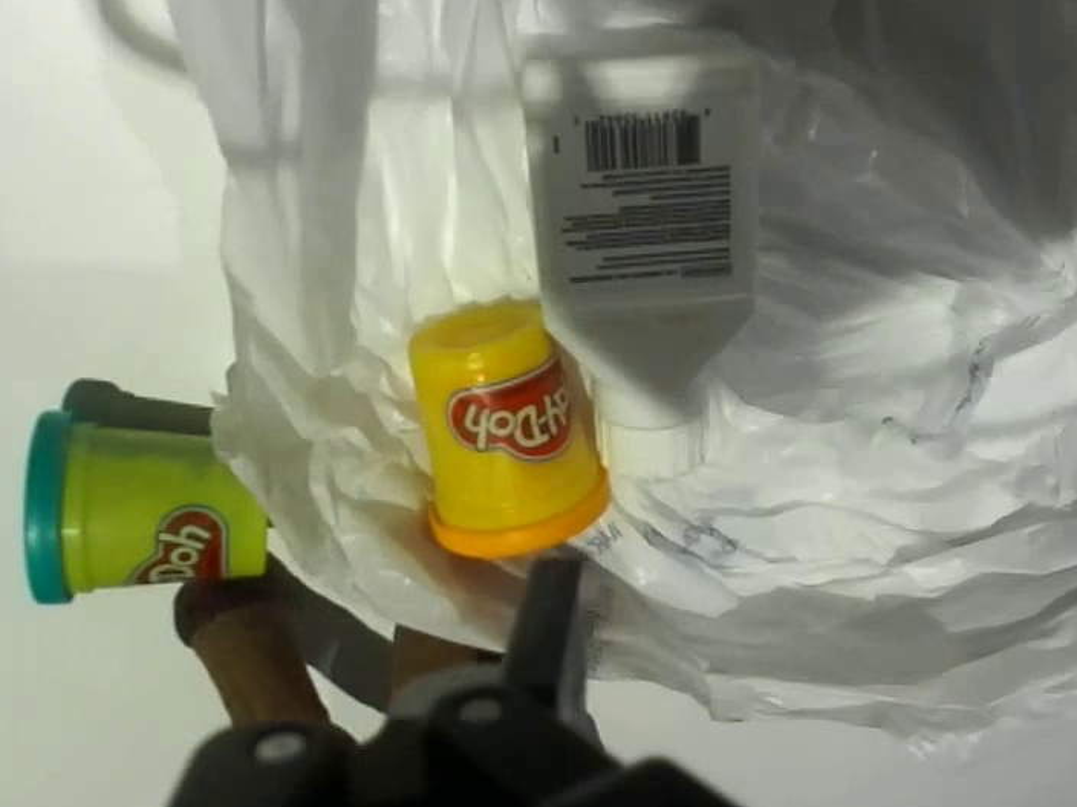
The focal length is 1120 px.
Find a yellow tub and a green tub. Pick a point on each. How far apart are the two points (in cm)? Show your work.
Yellow tub: pixel (505, 425), depth ≈ 28.8 cm
Green tub: pixel (130, 502), depth ≈ 28.0 cm
Difference in the image plane ≈ 9.4 cm
Depth difference = 28.8 - 28.0 = 0.8 cm
Straight-line distance = √(difference in the image plane² + depth difference²) = √(9.4² + 0.8²) = 9.4 cm
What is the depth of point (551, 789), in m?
0.099
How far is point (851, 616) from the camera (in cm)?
37.3
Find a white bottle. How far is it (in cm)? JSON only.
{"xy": [641, 226], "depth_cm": 27.2}
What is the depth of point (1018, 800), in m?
0.477
